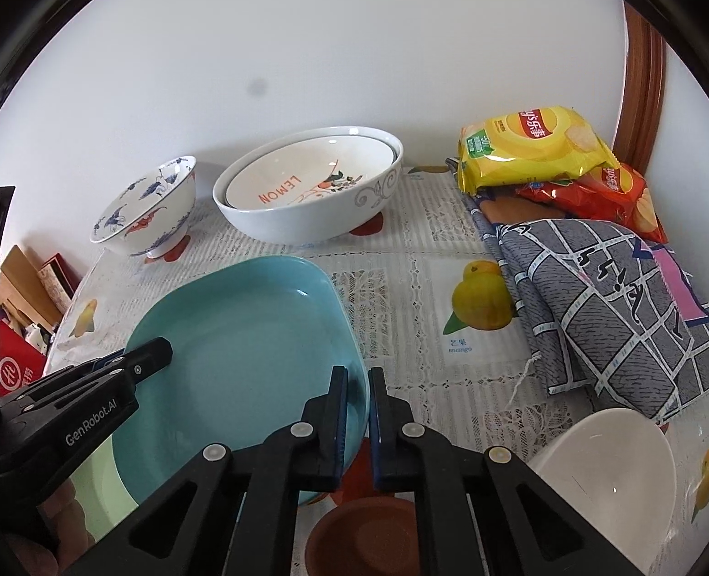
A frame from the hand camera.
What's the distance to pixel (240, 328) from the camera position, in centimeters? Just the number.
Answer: 15.7
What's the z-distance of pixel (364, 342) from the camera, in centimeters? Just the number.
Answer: 19.6
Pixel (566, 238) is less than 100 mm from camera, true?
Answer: No.
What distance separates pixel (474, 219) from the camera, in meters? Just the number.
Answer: 0.267
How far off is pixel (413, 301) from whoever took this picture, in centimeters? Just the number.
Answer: 21.2
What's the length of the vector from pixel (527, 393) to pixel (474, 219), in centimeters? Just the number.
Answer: 18.2
